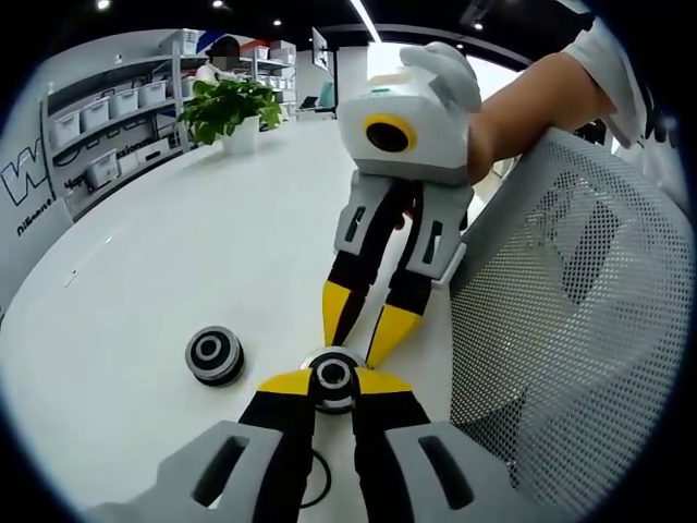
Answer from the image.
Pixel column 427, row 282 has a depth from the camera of thirteen centimetres.
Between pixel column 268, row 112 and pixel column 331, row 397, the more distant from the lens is pixel column 268, row 112.
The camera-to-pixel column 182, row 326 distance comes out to sixteen centimetres.
